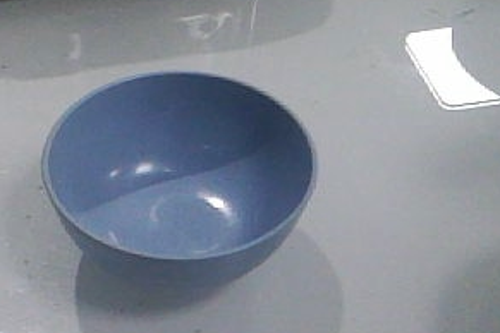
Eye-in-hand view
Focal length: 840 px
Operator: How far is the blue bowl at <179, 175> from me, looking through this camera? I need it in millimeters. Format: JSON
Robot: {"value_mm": 477}
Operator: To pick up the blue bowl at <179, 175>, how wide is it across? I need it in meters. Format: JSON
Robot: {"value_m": 0.131}
